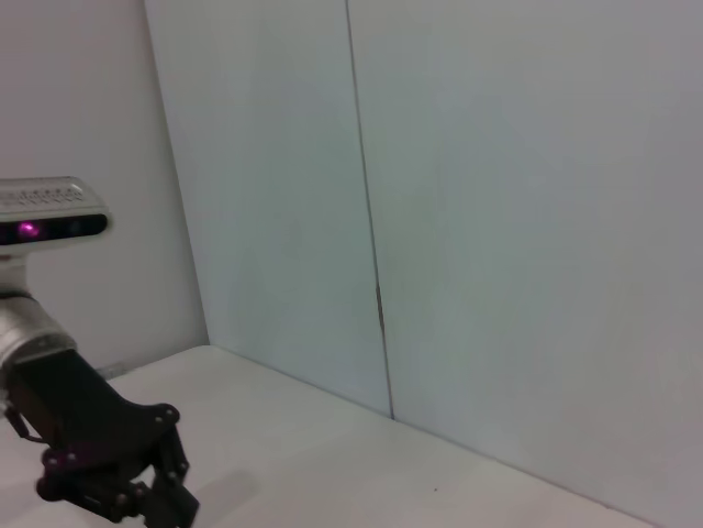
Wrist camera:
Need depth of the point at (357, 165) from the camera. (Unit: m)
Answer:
Approximately 0.641m
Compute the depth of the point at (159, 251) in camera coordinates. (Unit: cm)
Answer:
Approximately 95.4cm
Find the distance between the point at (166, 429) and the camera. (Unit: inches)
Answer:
Approximately 17.8in
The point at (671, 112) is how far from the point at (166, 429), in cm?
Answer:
Approximately 38.3cm
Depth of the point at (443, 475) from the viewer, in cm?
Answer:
Approximately 62.0cm
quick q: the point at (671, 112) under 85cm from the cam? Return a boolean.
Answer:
True
